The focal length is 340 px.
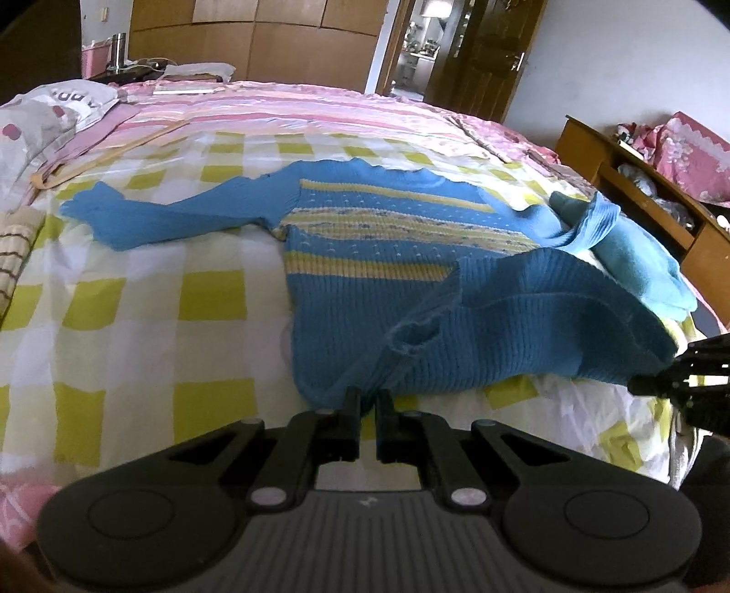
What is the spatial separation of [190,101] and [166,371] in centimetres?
94.8

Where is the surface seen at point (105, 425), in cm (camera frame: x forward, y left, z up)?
(16.7, 17.3, -7.1)

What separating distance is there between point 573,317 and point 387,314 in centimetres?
15.4

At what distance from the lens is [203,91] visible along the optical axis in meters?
0.857

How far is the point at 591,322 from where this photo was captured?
0.742 feet

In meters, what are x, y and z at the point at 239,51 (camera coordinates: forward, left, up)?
(1.612, 0.846, 1.757)

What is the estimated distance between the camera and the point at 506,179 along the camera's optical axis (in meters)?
0.668

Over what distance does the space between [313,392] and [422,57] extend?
5941mm

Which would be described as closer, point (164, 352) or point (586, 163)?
point (164, 352)

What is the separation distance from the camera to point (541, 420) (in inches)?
9.70

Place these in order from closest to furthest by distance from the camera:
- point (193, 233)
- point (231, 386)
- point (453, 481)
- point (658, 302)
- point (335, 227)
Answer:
point (453, 481)
point (231, 386)
point (193, 233)
point (335, 227)
point (658, 302)

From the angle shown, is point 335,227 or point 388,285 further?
point 335,227

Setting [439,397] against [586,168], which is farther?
[586,168]

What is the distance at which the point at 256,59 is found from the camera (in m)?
1.697

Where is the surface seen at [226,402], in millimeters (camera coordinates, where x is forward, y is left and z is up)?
(208, 94, -56)

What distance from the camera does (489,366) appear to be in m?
0.230

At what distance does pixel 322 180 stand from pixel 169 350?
0.981 ft

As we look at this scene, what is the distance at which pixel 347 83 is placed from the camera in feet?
6.732

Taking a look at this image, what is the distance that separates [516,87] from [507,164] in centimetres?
212.8

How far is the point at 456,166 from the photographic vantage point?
633mm

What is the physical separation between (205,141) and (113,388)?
489 mm

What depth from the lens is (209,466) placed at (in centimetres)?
6.6

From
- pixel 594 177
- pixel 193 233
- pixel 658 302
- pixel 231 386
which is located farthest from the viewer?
pixel 594 177
